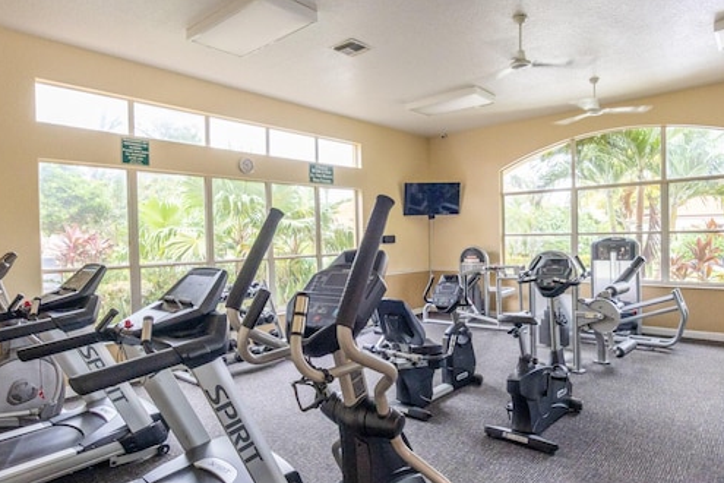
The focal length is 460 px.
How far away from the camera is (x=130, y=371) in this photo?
60.2 inches

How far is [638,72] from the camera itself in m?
5.06

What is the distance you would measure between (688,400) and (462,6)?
361 cm

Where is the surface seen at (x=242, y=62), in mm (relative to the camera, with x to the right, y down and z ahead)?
(-1176, -1769, 4772)

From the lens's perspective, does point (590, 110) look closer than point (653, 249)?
Yes

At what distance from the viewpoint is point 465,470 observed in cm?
264

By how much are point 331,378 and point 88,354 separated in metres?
2.56

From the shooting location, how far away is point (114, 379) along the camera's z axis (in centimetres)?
149

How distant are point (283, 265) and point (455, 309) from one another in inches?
108

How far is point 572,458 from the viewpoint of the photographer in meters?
2.70

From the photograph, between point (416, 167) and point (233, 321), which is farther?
point (416, 167)

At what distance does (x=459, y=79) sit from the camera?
17.3 ft

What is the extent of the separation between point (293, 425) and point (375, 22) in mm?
3245

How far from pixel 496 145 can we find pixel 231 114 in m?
4.17

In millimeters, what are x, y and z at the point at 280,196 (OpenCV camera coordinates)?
(-1052, -572, 6147)

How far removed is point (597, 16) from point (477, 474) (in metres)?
3.60

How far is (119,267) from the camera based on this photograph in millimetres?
4781

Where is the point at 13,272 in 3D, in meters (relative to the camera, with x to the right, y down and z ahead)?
(-2.93, 0.27, 4.09)

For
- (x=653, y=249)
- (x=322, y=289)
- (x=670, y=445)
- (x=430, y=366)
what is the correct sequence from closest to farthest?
(x=322, y=289) < (x=670, y=445) < (x=430, y=366) < (x=653, y=249)

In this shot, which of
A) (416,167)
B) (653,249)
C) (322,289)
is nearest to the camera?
(322,289)

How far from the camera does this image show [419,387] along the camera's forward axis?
364cm

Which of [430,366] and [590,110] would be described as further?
[590,110]

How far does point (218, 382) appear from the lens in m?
2.05
